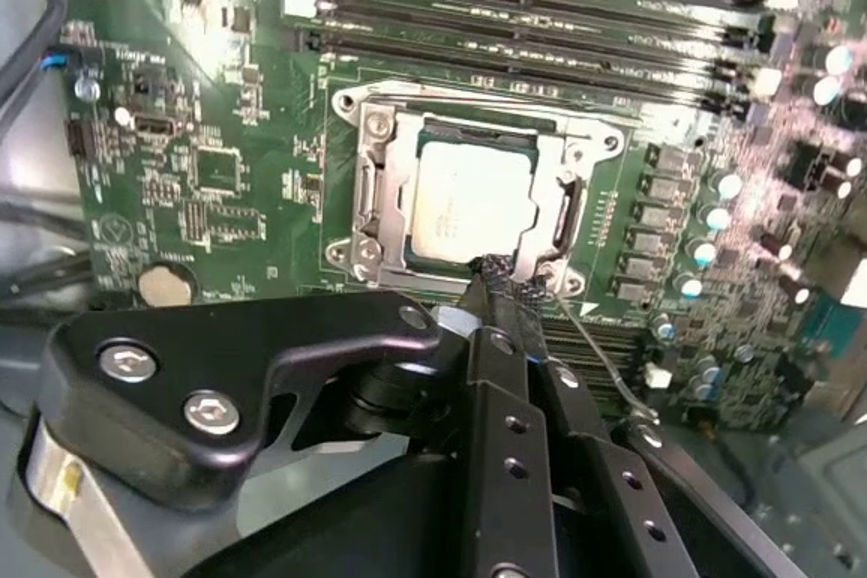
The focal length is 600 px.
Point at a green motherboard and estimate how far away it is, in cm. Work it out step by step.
Location: (692, 129)
Opposite edges: (84, 207), (849, 207)
Size in the image = 849 − 84 = 765 px
Actual size ≈ 28.9 cm
Depth = focal length × actual size ÷ size in the image = 600 × 28.9 ÷ 765 = 22.7 cm
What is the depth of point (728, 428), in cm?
27.7
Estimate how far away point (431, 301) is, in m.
0.24
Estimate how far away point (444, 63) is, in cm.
19.6
